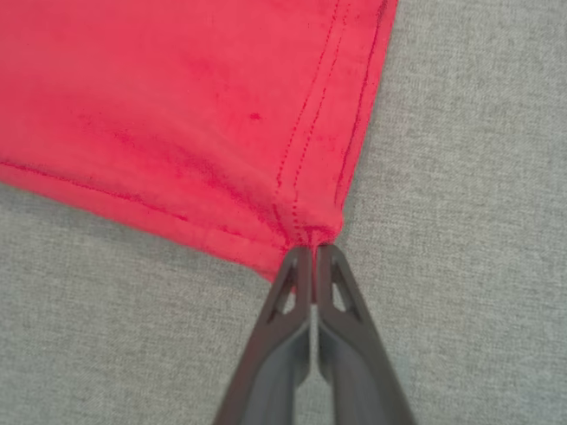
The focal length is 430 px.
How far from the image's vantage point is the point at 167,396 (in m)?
0.17

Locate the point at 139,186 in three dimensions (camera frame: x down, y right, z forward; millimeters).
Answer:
(-10, -54, 165)

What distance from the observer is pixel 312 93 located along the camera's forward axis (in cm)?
16.8

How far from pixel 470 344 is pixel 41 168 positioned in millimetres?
179

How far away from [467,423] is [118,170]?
0.16 metres

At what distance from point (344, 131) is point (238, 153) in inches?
1.60

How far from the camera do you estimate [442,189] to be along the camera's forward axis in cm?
16.3

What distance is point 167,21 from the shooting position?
0.595 ft

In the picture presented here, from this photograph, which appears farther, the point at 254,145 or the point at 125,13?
the point at 125,13

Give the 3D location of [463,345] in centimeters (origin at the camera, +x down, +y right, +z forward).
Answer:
(4.9, 6.6, 15.4)

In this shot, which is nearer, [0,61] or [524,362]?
[524,362]

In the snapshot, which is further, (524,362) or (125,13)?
(125,13)

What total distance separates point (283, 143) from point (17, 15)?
13.3 cm

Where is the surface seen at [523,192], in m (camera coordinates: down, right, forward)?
(-0.008, 0.092, 0.160)

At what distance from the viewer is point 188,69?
0.577ft

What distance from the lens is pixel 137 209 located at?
0.17 meters

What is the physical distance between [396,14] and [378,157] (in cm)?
6.4

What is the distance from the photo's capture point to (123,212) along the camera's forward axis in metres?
0.17

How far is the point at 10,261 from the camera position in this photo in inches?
6.99

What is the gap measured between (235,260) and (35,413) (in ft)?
0.35

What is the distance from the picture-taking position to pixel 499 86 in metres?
0.17
